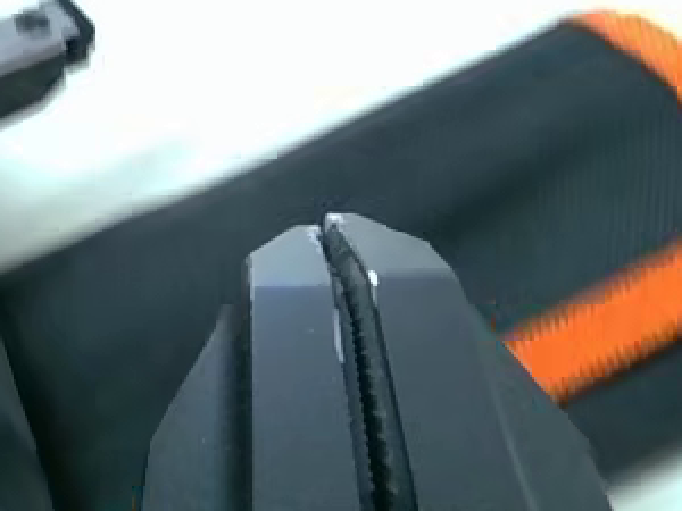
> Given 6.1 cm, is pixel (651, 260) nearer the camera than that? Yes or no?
no
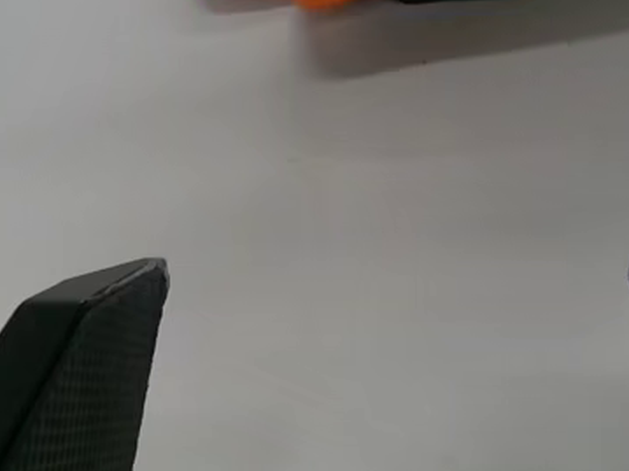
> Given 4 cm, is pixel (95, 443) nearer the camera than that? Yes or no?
no
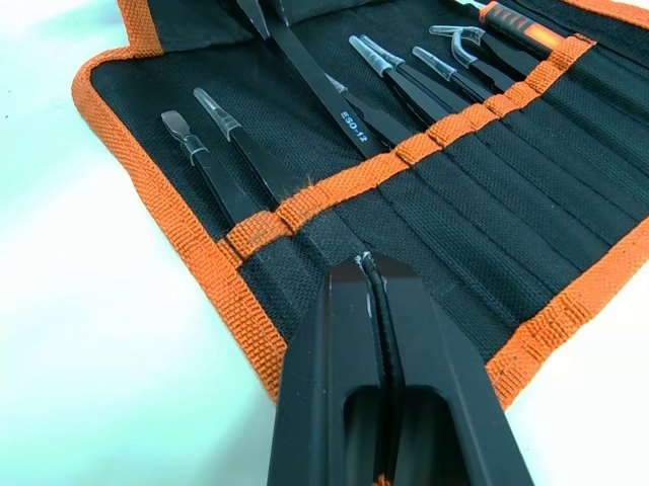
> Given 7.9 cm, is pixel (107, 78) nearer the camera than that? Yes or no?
no
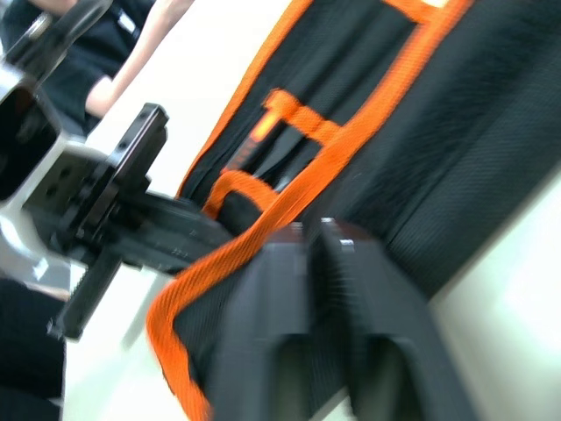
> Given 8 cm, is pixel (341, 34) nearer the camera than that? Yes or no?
no
